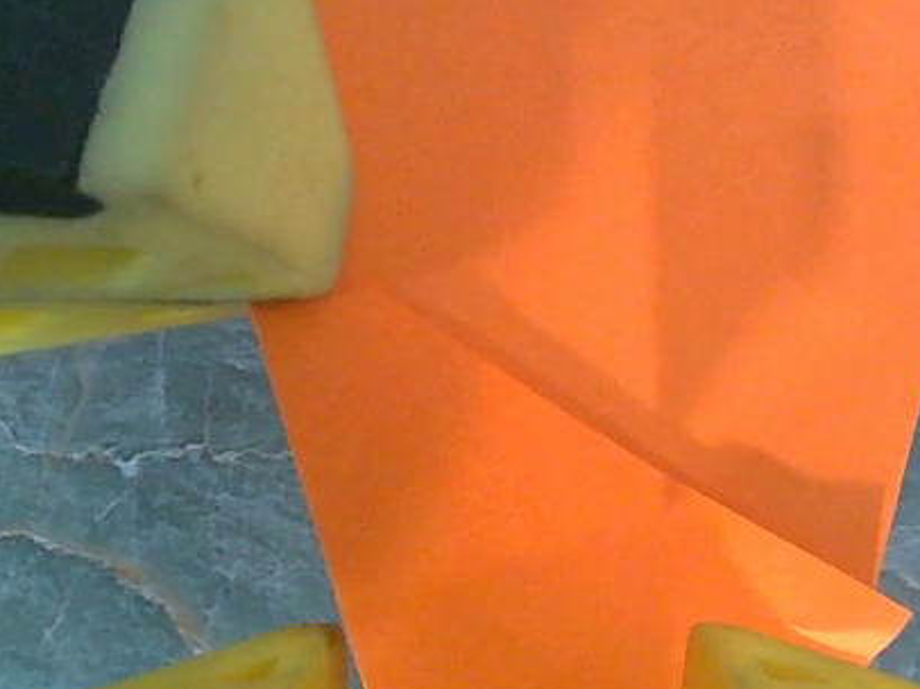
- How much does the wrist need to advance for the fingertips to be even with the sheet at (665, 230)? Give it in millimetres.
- In the pointing direction, the distance still to close between the jaws and the sheet at (665, 230) is 56 millimetres.
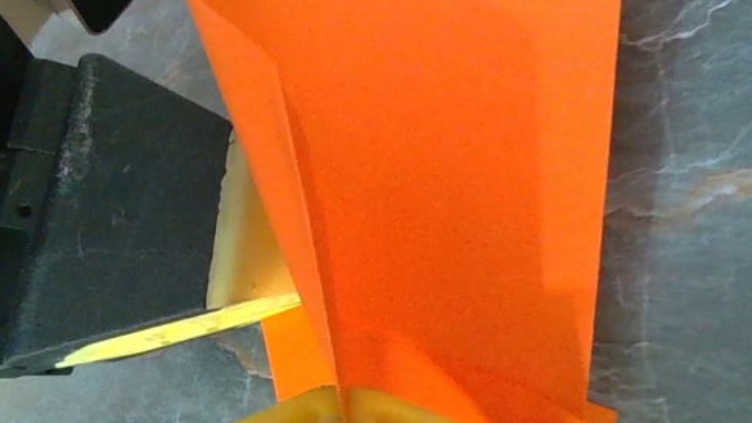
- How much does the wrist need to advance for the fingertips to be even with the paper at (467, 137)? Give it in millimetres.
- In the pointing direction, the distance still to close between the jaws and the paper at (467, 137) is 45 millimetres.
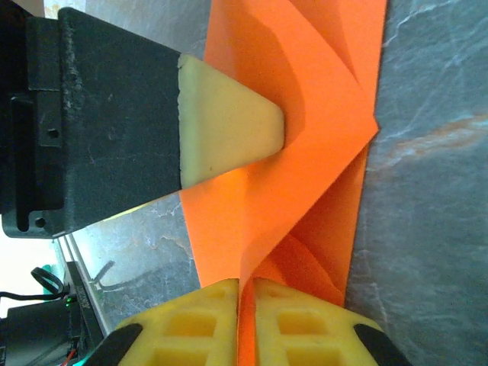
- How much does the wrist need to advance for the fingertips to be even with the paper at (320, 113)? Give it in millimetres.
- In the pointing direction, the distance still to close between the jaws and the paper at (320, 113) is 18 millimetres.
